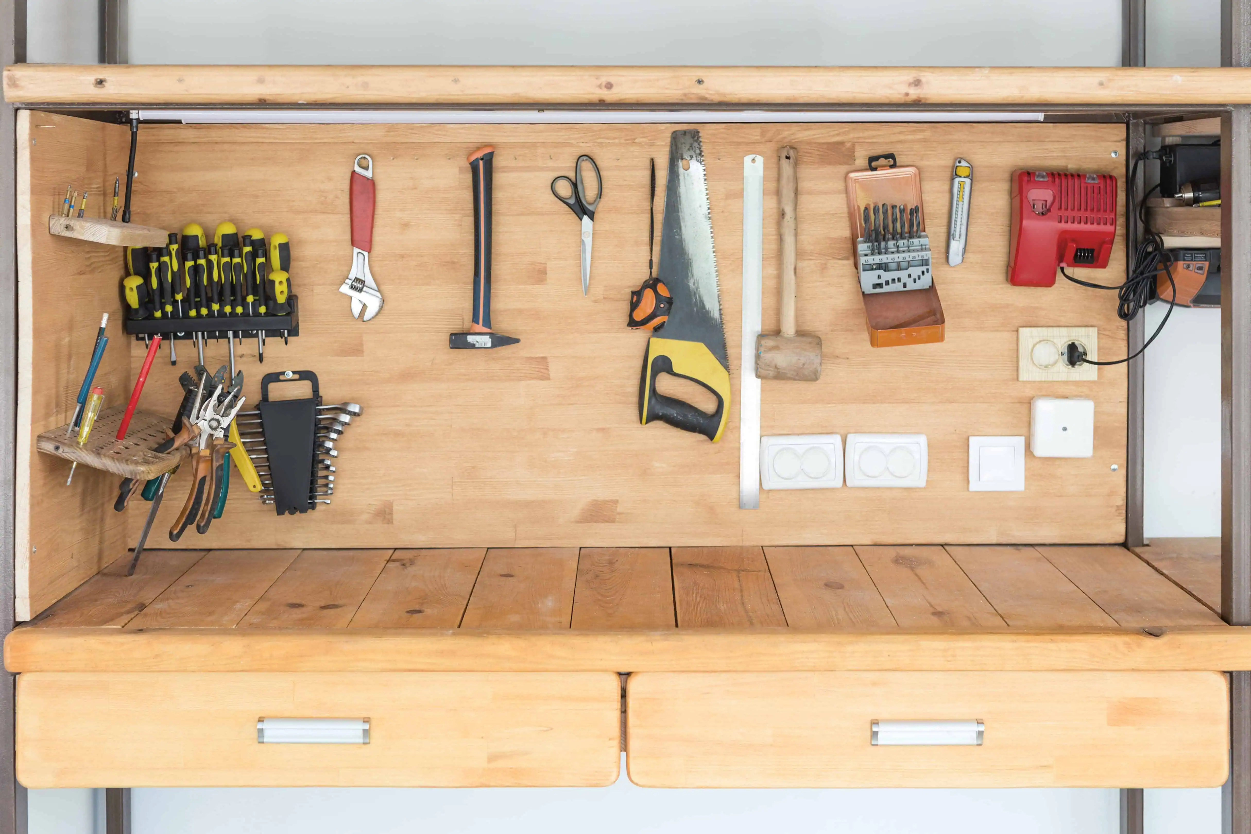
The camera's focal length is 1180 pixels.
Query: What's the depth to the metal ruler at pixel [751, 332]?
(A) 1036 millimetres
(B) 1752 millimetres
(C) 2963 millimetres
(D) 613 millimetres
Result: B
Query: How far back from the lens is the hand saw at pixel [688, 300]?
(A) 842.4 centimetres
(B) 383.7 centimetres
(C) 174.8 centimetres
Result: C
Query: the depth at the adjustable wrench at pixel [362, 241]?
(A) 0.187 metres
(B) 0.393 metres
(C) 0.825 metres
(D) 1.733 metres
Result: D
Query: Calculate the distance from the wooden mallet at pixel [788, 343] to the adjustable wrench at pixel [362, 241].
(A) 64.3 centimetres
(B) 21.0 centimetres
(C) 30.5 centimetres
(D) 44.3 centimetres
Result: A
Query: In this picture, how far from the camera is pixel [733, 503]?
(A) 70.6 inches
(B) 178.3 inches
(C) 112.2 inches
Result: A
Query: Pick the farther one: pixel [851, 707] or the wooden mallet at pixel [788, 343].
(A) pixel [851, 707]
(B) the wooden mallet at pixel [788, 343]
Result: B
